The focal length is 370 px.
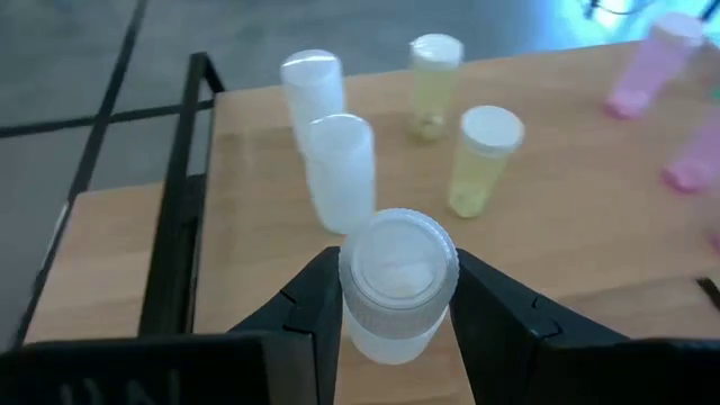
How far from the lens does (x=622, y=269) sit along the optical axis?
18.7 centimetres

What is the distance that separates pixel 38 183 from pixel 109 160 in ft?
0.958

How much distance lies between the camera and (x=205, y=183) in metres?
0.233

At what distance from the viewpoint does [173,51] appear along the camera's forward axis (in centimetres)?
204.3

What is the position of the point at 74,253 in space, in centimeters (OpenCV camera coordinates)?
(-29.3, 4.9, 36.5)

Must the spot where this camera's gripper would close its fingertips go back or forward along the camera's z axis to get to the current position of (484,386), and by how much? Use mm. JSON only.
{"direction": "back", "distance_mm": 31}

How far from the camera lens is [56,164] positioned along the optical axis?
1593 millimetres

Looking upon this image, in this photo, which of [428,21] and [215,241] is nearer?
[215,241]

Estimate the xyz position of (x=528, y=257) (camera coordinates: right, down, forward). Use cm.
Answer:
(8.8, 2.7, 19.3)

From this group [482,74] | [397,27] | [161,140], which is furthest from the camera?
[397,27]

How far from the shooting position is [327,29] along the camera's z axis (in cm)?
212.2

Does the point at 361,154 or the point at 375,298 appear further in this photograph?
the point at 361,154

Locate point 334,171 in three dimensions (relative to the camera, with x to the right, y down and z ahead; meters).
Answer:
(-0.013, -0.015, 0.161)

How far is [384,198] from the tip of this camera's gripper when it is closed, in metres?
0.110

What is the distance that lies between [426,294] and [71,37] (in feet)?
9.545

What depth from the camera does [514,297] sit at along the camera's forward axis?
0.242ft

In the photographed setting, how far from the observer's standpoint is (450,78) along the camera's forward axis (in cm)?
20.6

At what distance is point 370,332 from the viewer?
0.328 ft

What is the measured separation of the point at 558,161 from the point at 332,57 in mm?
154

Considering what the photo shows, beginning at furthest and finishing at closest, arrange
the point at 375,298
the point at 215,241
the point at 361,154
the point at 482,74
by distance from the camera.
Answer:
the point at 482,74 → the point at 215,241 → the point at 361,154 → the point at 375,298

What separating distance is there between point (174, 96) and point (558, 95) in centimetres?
195.9

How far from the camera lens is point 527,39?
6.699 ft

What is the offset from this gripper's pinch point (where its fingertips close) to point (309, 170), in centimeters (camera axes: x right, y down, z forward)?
(-3.5, -3.5, 5.9)

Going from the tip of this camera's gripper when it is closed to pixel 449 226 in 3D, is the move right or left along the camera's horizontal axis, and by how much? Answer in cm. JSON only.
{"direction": "right", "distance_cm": 3.8}

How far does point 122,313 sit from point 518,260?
33.4cm

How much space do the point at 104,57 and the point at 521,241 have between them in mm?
2551

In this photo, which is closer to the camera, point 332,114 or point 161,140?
point 332,114
